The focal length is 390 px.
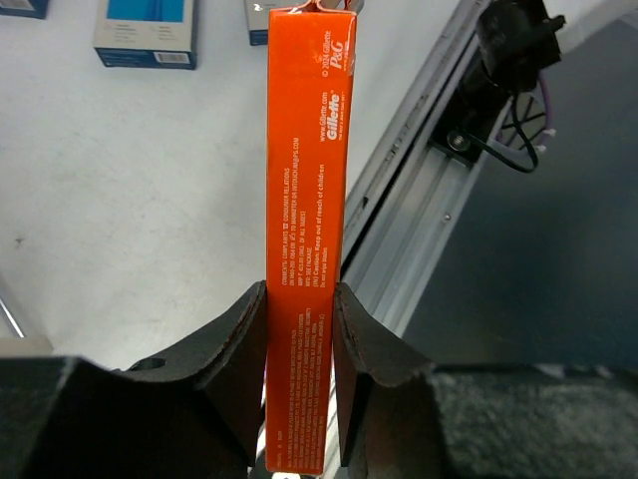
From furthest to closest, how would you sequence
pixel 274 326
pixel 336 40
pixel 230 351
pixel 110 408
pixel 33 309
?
1. pixel 33 309
2. pixel 274 326
3. pixel 336 40
4. pixel 230 351
5. pixel 110 408

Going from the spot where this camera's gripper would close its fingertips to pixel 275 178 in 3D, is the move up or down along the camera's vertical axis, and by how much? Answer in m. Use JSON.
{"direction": "up", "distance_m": 0.038}

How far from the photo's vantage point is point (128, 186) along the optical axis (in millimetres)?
450

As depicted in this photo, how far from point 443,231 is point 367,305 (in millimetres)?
133

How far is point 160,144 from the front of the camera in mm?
466

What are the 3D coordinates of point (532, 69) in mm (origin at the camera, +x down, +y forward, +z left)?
(-182, 405, -225)

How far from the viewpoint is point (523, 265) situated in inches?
18.84

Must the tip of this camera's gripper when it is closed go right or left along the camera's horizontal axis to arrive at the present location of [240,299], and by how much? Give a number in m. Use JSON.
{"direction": "left", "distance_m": 0.018}

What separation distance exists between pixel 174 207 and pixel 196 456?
41.8 cm

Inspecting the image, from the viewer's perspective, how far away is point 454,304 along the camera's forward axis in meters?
0.457

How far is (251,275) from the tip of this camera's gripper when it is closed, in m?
0.299

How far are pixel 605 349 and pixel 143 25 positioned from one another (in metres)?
0.678

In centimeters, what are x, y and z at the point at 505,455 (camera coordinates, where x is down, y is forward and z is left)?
(1.6, 2.8, -1.4)

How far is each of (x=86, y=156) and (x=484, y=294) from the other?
49.7 centimetres

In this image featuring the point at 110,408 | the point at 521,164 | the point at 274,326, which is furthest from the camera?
the point at 521,164

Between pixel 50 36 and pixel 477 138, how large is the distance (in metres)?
0.549

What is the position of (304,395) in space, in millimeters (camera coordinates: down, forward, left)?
(57, 148, 5)

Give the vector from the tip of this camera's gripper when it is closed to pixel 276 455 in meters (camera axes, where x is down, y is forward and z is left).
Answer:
(0.070, 0.010, 0.012)

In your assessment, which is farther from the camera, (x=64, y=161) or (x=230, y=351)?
(x=64, y=161)

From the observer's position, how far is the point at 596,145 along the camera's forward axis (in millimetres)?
533

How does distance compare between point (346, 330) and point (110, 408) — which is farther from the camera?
point (346, 330)

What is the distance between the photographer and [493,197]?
497 mm

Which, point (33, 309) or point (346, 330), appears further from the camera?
point (33, 309)

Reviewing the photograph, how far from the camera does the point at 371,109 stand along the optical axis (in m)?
0.509

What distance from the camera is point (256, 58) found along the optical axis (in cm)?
50.8

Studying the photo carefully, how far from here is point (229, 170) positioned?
468 mm

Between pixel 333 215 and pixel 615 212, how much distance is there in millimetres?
549
